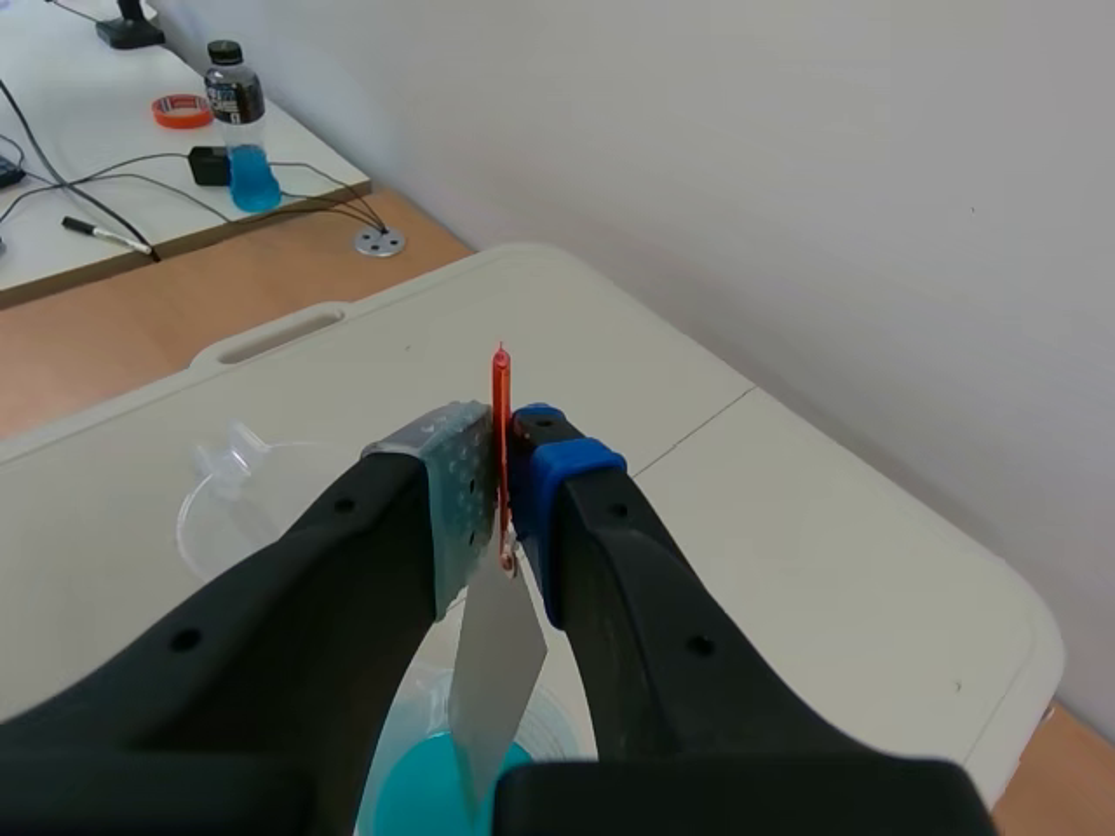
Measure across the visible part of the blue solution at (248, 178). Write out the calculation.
Physical span ≈ 5.9 cm
Edge pixels: (230, 183), (271, 173)
Span in the image = √((271 − 230)² + (183 − 173)²) = 42 px
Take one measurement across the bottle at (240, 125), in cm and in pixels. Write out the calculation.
Physical span ≈ 22.6 cm
Edge pixels: (224, 40), (258, 211)
Span in the image = √((258 − 224)² + (211 − 40)²) = 174 px
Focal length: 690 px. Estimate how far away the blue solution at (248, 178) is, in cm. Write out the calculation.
Depth = focal length × physical span / span in the image = 690 × 5.9 / 42 = 96.9 cm
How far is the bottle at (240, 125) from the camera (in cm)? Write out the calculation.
Depth = focal length × physical span / span in the image = 690 × 22.6 / 174 = 89.6 cm
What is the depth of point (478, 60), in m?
0.827
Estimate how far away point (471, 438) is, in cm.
11.7
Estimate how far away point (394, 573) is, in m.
0.092
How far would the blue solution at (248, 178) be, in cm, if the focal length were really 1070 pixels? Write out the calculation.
Depth = focal length × physical span / span in the image = 1070 × 5.9 / 42 = 150.3 cm
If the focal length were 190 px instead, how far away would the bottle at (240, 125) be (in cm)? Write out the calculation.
Depth = focal length × physical span / span in the image = 190 × 22.6 / 174 = 24.7 cm
